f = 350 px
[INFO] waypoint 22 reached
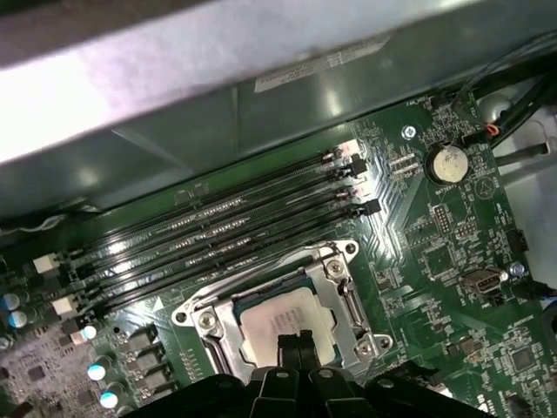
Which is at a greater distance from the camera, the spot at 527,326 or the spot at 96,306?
the spot at 527,326
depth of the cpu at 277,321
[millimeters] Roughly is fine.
172mm
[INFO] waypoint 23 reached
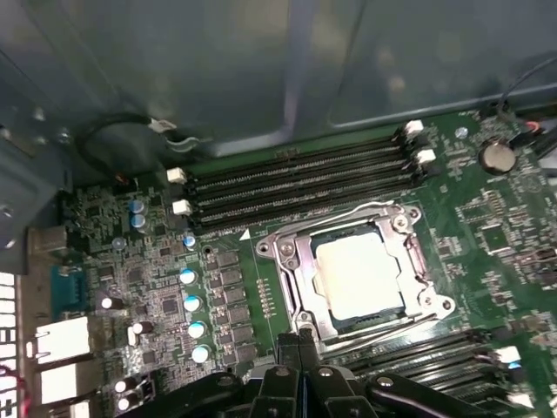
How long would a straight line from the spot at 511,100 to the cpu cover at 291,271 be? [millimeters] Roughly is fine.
198mm
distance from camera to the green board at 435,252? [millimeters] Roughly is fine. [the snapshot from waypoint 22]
190mm
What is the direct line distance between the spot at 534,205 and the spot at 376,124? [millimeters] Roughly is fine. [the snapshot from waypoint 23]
112mm
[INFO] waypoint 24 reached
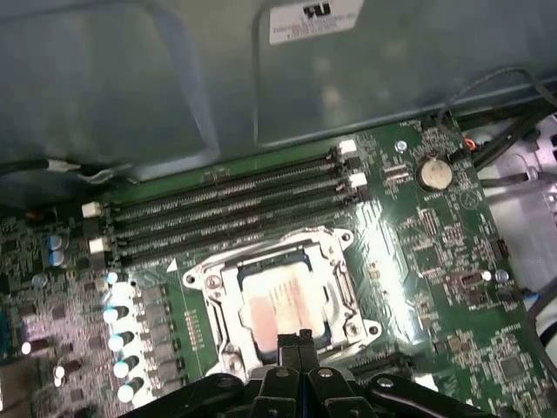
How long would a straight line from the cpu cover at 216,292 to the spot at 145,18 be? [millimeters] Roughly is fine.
141mm
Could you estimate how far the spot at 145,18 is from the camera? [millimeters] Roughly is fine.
93mm
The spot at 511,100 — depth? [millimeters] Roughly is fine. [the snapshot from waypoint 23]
241mm
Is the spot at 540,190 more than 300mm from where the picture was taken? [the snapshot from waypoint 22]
no
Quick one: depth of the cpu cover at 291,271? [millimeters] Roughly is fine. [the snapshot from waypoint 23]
195mm
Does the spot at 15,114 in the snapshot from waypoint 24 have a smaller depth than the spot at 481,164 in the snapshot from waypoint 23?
yes
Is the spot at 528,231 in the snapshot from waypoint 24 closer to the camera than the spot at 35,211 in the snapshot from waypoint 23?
no
